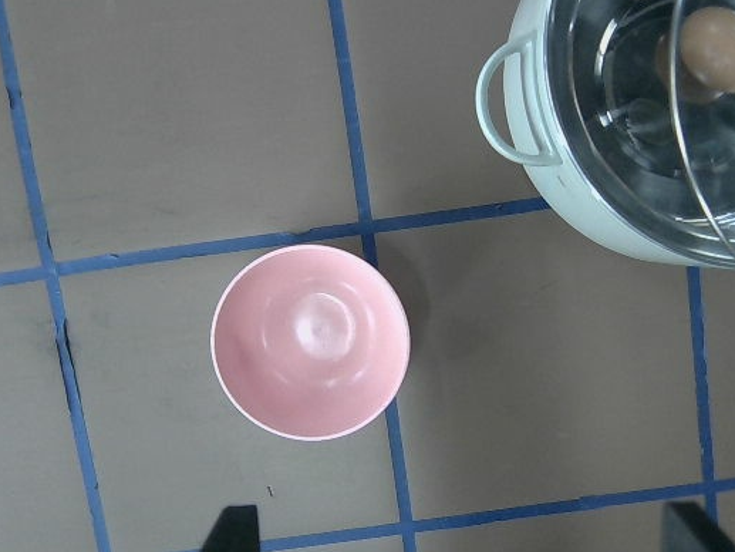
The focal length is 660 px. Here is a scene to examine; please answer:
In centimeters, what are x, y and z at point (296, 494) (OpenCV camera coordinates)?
(-5.5, 17.1, 51.8)

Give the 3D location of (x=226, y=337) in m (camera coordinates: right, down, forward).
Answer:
(-0.097, 0.043, 0.463)

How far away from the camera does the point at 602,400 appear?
0.495m

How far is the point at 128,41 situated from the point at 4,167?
13.1 centimetres

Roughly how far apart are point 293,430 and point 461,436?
13.4 centimetres

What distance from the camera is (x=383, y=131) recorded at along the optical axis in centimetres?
48.2

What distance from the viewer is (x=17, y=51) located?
0.492 m

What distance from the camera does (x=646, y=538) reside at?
50.6cm

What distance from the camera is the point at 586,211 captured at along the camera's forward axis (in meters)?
0.385

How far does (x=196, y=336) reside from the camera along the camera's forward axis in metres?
0.508

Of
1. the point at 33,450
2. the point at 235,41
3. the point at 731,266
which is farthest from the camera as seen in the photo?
the point at 33,450

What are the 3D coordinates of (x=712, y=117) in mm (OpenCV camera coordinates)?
(227, -105, 421)

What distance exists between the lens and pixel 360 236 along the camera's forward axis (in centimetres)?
49.2

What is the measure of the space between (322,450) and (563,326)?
209mm

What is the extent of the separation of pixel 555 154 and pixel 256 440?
312mm

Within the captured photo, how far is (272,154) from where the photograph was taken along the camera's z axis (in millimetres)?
489

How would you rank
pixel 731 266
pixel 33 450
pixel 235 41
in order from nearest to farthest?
pixel 731 266 → pixel 235 41 → pixel 33 450

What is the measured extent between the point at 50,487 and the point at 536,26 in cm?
48.6

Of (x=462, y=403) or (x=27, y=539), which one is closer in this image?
(x=462, y=403)

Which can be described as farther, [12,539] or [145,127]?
[12,539]

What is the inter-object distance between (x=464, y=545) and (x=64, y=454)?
0.320 m

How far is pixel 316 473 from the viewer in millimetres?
515
